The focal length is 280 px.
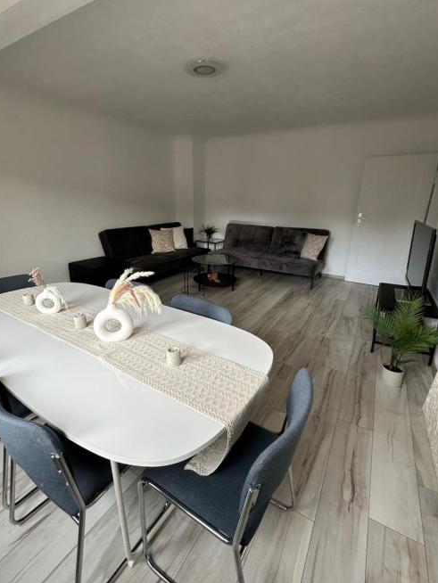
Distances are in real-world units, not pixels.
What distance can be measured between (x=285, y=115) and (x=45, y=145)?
316 cm

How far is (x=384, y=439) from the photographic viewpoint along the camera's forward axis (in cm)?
174

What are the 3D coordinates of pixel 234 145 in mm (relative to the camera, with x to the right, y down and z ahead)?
(280, -2828, 5288)

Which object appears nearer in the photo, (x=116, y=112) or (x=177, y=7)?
(x=177, y=7)

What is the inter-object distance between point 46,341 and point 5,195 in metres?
2.60

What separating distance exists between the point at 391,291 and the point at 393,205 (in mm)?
1864

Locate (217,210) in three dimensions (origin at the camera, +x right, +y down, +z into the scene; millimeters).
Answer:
(-52, -1719, 5813)

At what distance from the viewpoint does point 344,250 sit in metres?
4.82

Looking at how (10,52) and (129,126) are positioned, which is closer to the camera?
(10,52)

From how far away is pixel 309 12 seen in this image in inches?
66.8

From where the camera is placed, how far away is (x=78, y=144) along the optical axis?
3.59 meters

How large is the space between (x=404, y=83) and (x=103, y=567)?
420 centimetres

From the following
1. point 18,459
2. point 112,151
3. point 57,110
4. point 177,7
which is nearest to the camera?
point 18,459

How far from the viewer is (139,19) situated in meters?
1.73

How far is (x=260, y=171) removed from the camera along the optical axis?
520 centimetres

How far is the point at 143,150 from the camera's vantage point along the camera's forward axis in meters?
4.60

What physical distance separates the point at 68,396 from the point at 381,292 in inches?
123

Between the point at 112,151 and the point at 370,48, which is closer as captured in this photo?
the point at 370,48

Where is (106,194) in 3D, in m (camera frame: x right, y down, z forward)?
(-1.72, -1.48, 4.10)

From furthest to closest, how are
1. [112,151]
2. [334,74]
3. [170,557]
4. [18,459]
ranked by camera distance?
[112,151], [334,74], [170,557], [18,459]

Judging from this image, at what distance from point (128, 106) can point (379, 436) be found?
424cm

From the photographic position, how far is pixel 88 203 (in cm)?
385

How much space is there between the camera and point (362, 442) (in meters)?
1.71
